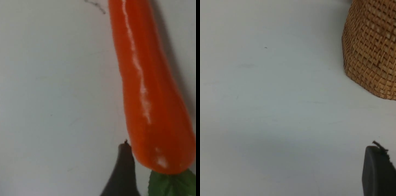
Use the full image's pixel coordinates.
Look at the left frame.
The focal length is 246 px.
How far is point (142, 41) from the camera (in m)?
0.152
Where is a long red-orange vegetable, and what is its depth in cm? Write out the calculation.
Position in the image: (149, 95)
Endpoints: (123, 92), (173, 79)
Apparent span = √((173 − 123)² + (92 − 79)²) = 52 px
True span ≈ 3.3 cm
Depth = focal length × true span / apparent span = 246 × 3.3 / 52 = 15.6 cm
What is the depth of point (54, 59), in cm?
17.5
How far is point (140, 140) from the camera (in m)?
0.156
